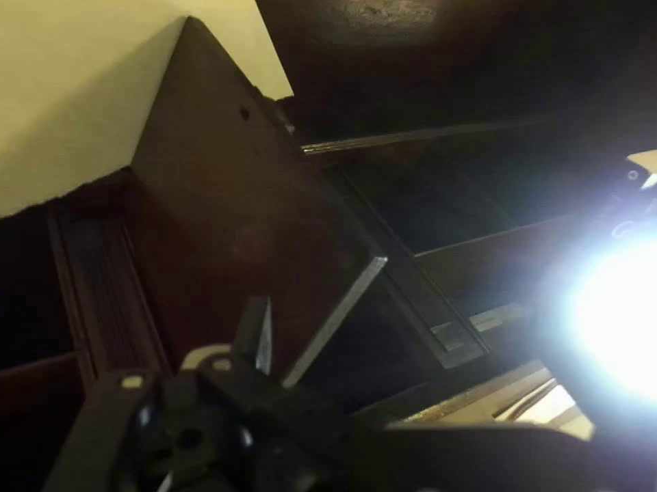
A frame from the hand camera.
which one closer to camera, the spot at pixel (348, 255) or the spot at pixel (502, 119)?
the spot at pixel (348, 255)

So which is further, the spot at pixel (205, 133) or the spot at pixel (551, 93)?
the spot at pixel (551, 93)

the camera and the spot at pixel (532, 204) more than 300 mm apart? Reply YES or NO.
YES

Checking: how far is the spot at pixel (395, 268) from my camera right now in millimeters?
393 mm

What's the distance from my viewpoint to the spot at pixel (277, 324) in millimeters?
229 mm

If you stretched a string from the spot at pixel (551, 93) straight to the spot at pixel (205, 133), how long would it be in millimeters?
429 mm

